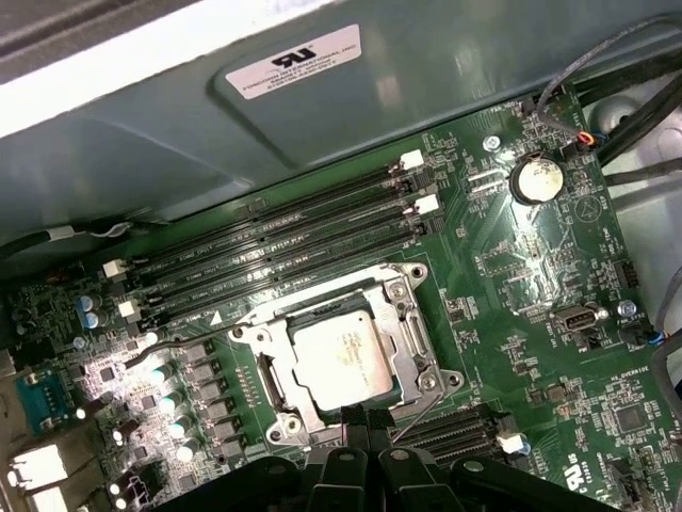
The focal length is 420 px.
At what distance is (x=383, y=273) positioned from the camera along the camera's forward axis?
0.20m

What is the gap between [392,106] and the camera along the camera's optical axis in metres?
0.15

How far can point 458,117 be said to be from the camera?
19.9cm

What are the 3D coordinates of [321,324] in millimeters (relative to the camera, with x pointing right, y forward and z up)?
(-9, 201, -30)

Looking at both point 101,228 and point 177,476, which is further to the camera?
point 177,476

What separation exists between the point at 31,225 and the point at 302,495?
0.452 ft

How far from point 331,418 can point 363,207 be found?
0.341 feet

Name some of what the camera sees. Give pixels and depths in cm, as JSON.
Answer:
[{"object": "white label", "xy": [295, 60], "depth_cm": 9.2}, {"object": "green circuit board", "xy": [533, 309], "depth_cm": 20.2}, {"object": "cpu cover", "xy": [407, 339], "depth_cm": 20.0}]

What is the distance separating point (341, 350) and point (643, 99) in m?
0.19

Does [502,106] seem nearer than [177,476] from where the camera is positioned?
Yes

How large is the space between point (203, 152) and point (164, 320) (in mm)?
113

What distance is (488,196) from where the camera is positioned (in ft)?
0.66

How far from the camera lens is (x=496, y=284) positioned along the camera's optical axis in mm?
202

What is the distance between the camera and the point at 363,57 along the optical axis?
0.10 m

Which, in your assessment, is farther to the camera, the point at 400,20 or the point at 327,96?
the point at 327,96

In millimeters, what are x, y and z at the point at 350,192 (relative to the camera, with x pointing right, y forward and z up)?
(4, 201, 33)

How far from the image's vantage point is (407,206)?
0.20 m

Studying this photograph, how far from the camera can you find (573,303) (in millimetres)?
200
